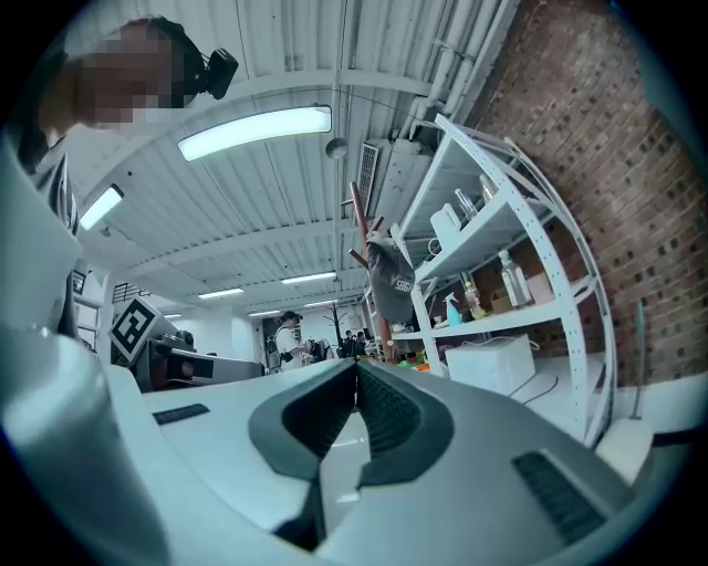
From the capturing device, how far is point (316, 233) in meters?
2.54

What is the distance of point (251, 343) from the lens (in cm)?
540.2

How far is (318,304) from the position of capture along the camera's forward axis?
5.22 metres

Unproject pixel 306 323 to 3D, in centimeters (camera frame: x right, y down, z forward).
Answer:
(-152.2, 143.3, 516.8)

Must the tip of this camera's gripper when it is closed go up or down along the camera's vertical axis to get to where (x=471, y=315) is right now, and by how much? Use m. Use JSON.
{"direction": "down", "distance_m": 0.151}

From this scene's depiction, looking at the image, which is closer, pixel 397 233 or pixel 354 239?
pixel 397 233

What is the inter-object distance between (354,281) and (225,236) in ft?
11.42

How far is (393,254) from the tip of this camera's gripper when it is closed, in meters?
0.36

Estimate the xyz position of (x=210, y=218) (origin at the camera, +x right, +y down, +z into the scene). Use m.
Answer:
(-2.023, -0.857, 1.847)

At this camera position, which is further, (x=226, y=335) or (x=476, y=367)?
(x=226, y=335)

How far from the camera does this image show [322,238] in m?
2.94

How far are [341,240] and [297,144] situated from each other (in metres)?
1.91

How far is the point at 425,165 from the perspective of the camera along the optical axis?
1457mm

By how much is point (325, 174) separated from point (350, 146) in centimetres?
42.7

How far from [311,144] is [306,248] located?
199.5 cm

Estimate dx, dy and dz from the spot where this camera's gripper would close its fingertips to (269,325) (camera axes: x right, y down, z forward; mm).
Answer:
(-3192, 1708, 5671)

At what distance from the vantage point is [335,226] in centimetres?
243.9

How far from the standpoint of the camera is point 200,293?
3.74 meters

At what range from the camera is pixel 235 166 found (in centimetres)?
134.1

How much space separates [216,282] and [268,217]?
112.07 inches

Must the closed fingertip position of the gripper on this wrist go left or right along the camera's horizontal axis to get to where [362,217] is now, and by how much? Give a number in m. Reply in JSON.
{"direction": "right", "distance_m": 0.037}

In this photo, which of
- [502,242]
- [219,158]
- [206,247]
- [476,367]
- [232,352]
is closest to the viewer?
[476,367]

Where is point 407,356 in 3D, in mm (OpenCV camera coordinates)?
(768, 1117, 2212)

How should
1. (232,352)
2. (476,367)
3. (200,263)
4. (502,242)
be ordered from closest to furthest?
1. (476,367)
2. (502,242)
3. (200,263)
4. (232,352)

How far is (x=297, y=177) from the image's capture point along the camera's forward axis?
67.31 inches

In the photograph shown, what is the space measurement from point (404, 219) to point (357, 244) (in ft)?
4.26

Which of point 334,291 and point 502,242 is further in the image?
point 334,291
